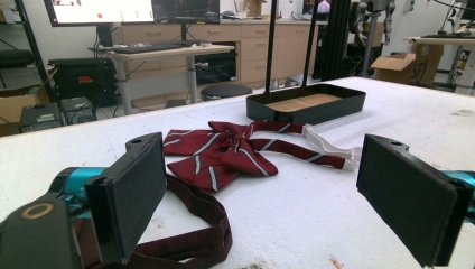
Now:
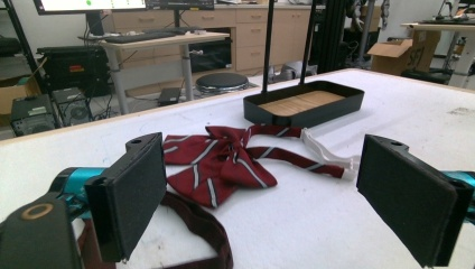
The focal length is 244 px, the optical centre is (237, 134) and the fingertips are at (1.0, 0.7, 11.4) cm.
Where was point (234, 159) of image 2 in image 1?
[235, 149]
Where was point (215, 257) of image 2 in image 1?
[213, 227]
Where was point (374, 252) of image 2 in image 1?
[375, 234]
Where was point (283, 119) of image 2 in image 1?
[285, 115]
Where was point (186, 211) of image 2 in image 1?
[187, 192]
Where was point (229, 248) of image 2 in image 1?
[228, 224]
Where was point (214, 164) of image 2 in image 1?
[216, 154]
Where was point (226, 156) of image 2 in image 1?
[228, 147]
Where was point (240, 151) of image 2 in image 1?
[241, 142]
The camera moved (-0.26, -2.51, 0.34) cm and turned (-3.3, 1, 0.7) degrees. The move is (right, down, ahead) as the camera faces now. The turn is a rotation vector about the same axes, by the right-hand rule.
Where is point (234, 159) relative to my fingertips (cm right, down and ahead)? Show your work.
Match in image 1: (235, 149)
Lens distortion: small
Without the rotation = (235, 149) rotated by (3.3, -1, -0.7) degrees = (231, 135)
Shift in y = 135 - 159 = -24 px
Pixels from centre = 135 - 134 = 1 px
Depth = (focal length * move down - pixels from centre * move ahead) / shift = (244 * (-2.51) - 1 * 0.34) / (-24) = (-612.44 - 0.34) / (-24) = -612.78 / (-24) = 25.5 cm
Right of the camera = (x - centre x) * depth / focal length = (234 - 237) * 25.5 / 244 = -0.3 cm
Down from the camera = (y - centre y) * depth / focal length = (159 - 134) * 25.5 / 244 = 2.6 cm
From the fingertips = (right, down, depth) - fingertips = (-0.3, 2.6, 25.5) - (1.0, 0.7, 11.4) = (-1.3, 1.9, 14.1) cm
Between the fingers? no
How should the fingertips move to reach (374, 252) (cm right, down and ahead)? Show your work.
Match in image 1: (375, 234)
Lens distortion: small
Without the rotation = (375, 234) rotated by (3.3, -1, -0.7) degrees = (368, 215)
Shift in y = 215 - 252 = -37 px
Pixels from centre = 215 - 134 = 81 px
Depth = (focal length * move down - pixels from centre * move ahead) / shift = (244 * (-2.51) - 81 * 0.34) / (-37) = (-612.44 - 27.54) / (-37) = -639.98 / (-37) = 17.3 cm
Right of the camera ~ 9.8 cm
Down from the camera ~ 8.5 cm
From the fingertips = (right, down, depth) - fingertips = (9.8, 8.5, 17.3) - (1.0, 0.7, 11.4) = (8.8, 7.8, 5.9) cm
Between the fingers? no
